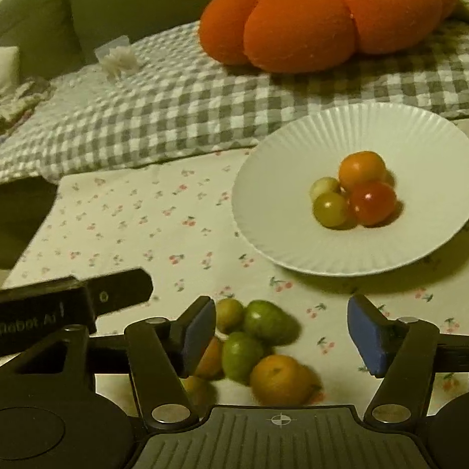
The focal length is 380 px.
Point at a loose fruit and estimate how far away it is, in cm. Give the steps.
Pixel: (267, 321)
Opposite edges: (244, 308), (295, 339)
Size in the image = √((295 − 244)² + (339 − 308)²) = 60 px
Actual size ≈ 4.2 cm
Depth = focal length × actual size ÷ size in the image = 380 × 4.2 ÷ 60 = 26.6 cm
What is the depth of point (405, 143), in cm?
33.5
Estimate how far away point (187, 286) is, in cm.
31.5
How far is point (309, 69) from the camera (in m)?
0.395
